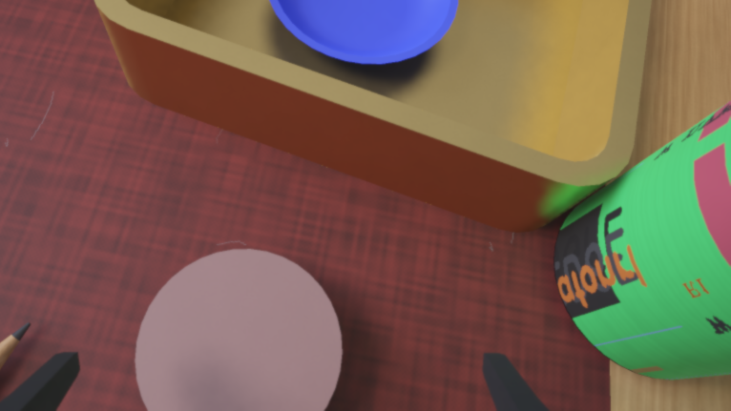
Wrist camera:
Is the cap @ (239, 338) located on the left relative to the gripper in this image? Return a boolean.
true
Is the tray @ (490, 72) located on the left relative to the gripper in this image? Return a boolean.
false
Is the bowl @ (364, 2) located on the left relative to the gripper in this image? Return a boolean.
false
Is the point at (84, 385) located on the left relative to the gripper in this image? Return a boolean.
true
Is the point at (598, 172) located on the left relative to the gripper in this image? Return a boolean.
false
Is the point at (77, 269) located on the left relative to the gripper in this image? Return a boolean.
true
